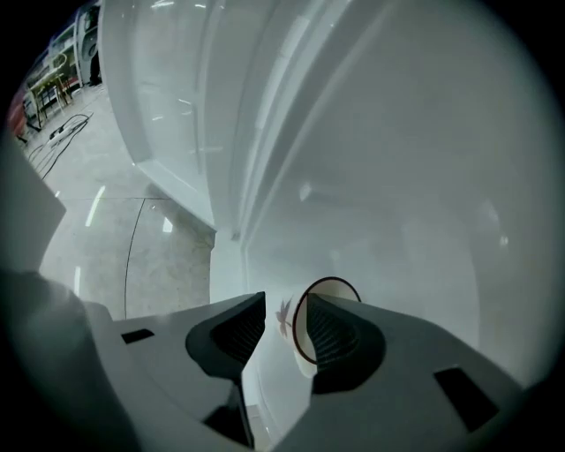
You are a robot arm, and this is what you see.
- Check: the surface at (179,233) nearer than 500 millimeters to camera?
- yes
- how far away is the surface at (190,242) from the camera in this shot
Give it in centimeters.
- Roughly 22.7 centimeters from the viewpoint.
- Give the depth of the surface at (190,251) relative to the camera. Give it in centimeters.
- It's roughly 22.2 centimeters from the lens.
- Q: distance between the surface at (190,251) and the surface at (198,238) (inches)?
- Just about 1.1 inches.
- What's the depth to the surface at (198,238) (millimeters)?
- Depth: 235 millimeters.
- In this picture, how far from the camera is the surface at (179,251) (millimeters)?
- Estimated at 214 millimeters.
